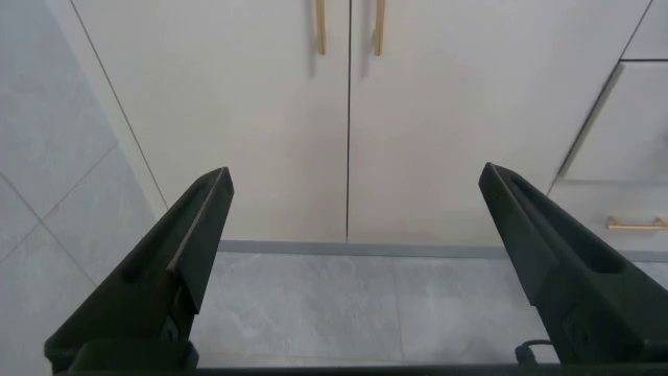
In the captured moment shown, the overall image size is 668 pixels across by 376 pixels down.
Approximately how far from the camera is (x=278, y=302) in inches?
33.66

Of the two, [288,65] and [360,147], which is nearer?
[288,65]

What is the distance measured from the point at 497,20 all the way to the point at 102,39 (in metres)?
0.582

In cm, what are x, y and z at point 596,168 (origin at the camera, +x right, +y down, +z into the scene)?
(50.4, -4.1, 63.6)

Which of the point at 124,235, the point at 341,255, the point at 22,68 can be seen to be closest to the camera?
the point at 22,68

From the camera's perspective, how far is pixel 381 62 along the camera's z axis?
20.34 inches

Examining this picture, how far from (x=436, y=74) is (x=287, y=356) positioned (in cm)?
66.0

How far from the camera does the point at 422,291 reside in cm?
85.9

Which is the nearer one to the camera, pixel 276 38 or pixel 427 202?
pixel 276 38

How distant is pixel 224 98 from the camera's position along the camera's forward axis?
0.570 meters

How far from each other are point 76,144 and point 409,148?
56.4 centimetres

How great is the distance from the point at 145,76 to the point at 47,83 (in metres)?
0.130

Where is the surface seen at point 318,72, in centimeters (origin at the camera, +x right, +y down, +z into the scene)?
(-2.1, -18.5, 53.2)

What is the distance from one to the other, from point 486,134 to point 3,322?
77.5cm

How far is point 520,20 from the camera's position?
46.8cm

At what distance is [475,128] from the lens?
0.590 meters

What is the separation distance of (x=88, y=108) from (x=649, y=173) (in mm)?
1031

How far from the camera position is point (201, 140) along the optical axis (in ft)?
2.071

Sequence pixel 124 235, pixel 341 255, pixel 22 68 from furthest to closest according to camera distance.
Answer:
pixel 341 255
pixel 124 235
pixel 22 68

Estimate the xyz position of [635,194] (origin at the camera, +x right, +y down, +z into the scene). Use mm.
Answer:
(619, 10, 680)

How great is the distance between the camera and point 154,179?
70.3 cm

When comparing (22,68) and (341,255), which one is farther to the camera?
(341,255)

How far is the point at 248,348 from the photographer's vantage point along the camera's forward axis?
2.553 ft
